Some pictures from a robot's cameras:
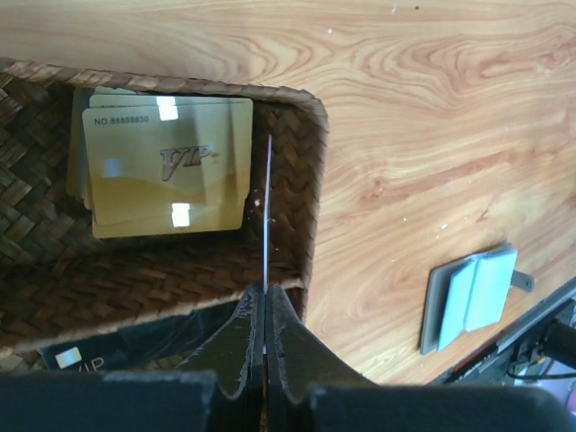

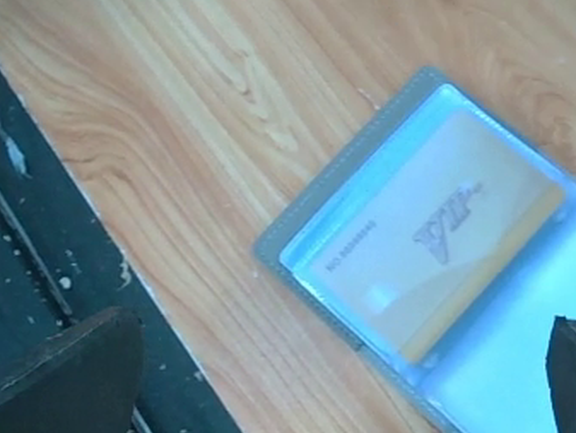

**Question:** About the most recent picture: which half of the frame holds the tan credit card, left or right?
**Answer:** Right

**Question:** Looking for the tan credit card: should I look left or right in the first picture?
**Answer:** Left

